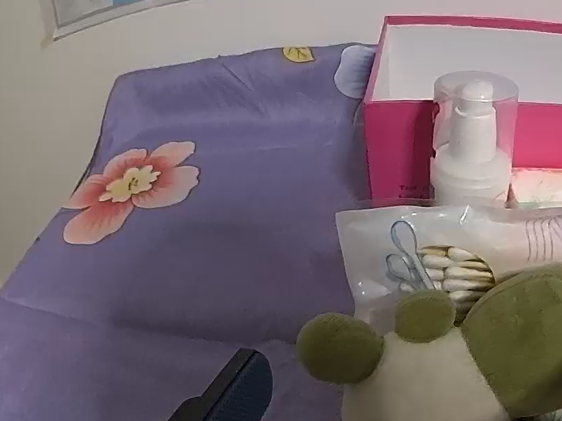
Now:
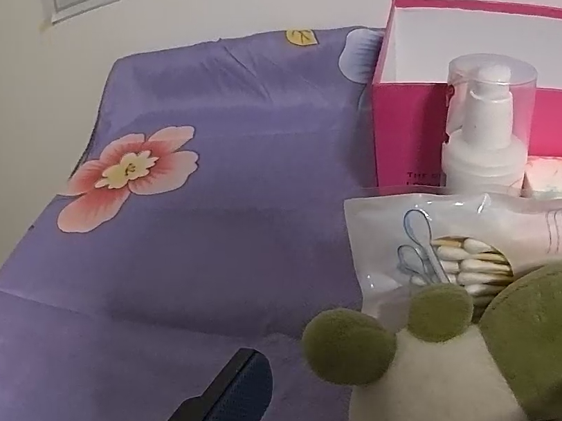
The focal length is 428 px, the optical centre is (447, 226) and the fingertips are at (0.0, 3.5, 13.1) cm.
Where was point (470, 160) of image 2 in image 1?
[455, 174]
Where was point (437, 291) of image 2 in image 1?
[422, 296]
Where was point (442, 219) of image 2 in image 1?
[427, 229]
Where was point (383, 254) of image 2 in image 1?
[372, 263]
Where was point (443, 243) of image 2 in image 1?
[429, 252]
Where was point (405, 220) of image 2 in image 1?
[392, 231]
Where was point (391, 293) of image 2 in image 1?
[381, 299]
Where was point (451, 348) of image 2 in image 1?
[434, 350]
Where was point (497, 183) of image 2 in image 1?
[481, 195]
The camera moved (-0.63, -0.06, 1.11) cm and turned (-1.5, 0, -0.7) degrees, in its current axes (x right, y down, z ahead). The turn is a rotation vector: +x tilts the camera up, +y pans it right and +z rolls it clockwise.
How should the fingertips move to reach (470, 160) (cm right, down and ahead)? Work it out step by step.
Match in image 1: (455, 174)
Lens distortion: small
Corrected for the turn = (455, 174) rotated by (1.5, 0, 0.7) degrees = (456, 163)
Disparity in x = 456 - 470 = -14 px
Pixels from centre = 456 - 447 = 9 px
Depth = (focal length · move right - pixels from centre · move ahead) / disparity = (428 · (-0.63) - 9 · 1.11) / (-14) = (-269.64 - 9.99) / (-14) = -279.63 / (-14) = 20.0 cm
Right of the camera = (x - centre x) · depth / focal length = (470 - 447) · 20.0 / 428 = 1.1 cm
Down from the camera = (y - centre y) · depth / focal length = (160 - 226) · 20.0 / 428 = -3.1 cm
From the fingertips = (right, down, depth) - fingertips = (1.1, -3.1, 20.0) - (0.0, 3.5, 13.1) = (1.1, -6.6, 6.9) cm
Would closing now pinch that exact spot? no
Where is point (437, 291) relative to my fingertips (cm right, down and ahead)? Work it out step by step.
Match in image 1: (422, 296)
Lens distortion: small
Corrected for the turn = (422, 296) rotated by (1.5, 0, 0.7) degrees = (421, 284)
Disparity in x = 421 - 437 = -16 px
Pixels from centre = 421 - 447 = -26 px
Depth = (focal length · move right - pixels from centre · move ahead) / disparity = (428 · (-0.63) - (-26) · 1.11) / (-16) = (-269.64 - (-28.86)) / (-16) = -240.78 / (-16) = 15.0 cm
Right of the camera = (x - centre x) · depth / focal length = (437 - 447) · 15.0 / 428 = -0.4 cm
Down from the camera = (y - centre y) · depth / focal length = (291 - 226) · 15.0 / 428 = 2.3 cm
From the fingertips = (right, down, depth) - fingertips = (-0.4, 2.3, 15.0) - (0.0, 3.5, 13.1) = (-0.4, -1.2, 1.9) cm
Would closing now pinch that exact spot? no
